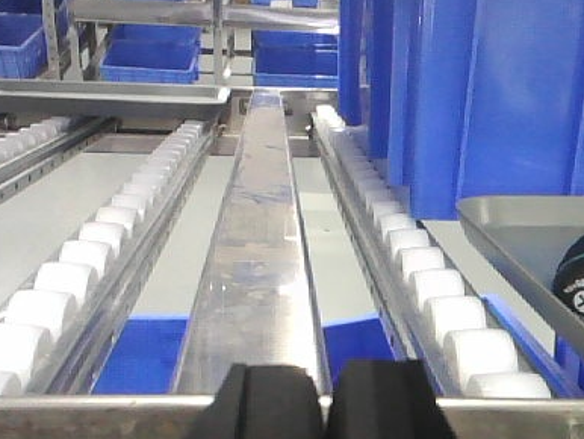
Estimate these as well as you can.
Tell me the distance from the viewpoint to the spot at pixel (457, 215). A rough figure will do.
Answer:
43 cm
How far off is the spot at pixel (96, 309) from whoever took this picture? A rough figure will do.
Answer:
34 cm
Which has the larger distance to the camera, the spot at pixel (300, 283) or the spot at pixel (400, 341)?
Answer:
the spot at pixel (400, 341)
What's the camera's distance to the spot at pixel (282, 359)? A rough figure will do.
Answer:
24 cm
